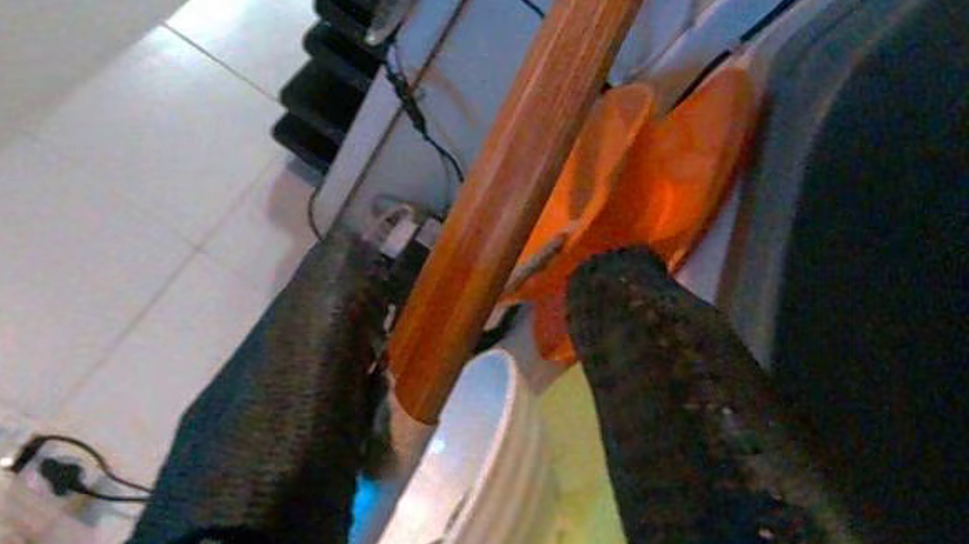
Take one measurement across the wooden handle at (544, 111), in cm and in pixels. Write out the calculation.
True size ≈ 1.2 cm
Edge pixels: (509, 94), (580, 129)
Size in the image = √((580 - 509)² + (129 - 94)²) = 79 px
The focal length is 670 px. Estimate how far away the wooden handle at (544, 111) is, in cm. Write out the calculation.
Depth = focal length × true size / size in the image = 670 × 1.2 / 79 = 10.2 cm
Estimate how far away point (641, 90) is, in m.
0.42
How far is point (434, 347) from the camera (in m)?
0.09
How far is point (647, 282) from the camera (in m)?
0.09
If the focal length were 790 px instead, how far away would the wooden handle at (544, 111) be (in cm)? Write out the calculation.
Depth = focal length × true size / size in the image = 790 × 1.2 / 79 = 12.0 cm
